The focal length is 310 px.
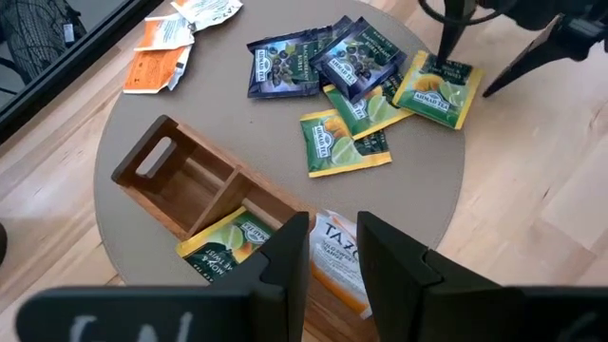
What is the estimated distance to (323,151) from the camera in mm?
286

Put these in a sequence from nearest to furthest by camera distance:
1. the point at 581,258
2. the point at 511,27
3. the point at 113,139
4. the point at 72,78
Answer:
the point at 581,258 < the point at 511,27 < the point at 113,139 < the point at 72,78

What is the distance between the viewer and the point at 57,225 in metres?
0.32

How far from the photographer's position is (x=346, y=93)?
29.2cm

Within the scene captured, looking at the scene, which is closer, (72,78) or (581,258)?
(581,258)

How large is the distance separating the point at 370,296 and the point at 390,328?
0.01 m

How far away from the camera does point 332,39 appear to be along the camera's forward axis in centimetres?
31.0

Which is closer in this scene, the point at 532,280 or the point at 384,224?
the point at 384,224

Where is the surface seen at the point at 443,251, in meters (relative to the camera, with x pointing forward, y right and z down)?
(0.251, 0.112, 0.064)

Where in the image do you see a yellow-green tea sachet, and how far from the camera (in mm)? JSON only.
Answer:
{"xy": [223, 249], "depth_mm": 232}

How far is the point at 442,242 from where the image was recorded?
25.3cm

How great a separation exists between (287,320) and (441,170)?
9.63 inches

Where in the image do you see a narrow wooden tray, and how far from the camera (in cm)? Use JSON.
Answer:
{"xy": [180, 190], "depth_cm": 29.7}

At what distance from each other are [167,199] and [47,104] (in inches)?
9.15

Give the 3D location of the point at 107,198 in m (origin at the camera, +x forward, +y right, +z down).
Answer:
(0.319, -0.208, 0.025)

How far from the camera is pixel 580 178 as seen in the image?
0.821ft

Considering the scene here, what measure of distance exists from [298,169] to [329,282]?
0.372 feet

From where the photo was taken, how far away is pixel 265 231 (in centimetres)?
25.8

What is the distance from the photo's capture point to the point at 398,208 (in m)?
0.27
